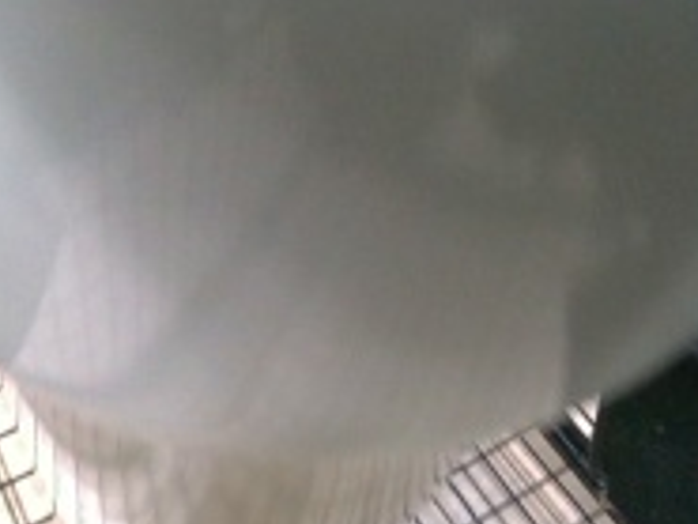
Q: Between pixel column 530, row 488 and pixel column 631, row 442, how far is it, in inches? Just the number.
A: 5.8
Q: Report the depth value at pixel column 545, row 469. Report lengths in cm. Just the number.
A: 24.0
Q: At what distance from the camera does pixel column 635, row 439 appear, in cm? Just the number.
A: 9.4
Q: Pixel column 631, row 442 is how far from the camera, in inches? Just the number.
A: 3.7
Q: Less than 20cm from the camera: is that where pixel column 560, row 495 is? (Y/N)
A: N
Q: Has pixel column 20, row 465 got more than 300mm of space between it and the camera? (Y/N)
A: N
